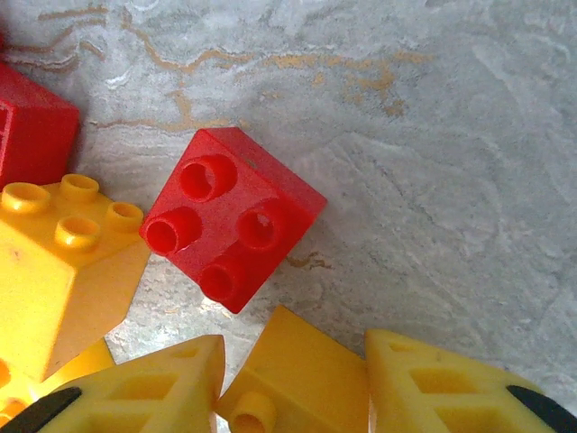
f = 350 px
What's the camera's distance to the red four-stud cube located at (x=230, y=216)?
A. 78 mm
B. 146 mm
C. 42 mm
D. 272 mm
A

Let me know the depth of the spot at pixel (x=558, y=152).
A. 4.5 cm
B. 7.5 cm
B

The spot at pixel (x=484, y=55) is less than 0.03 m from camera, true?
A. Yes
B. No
B

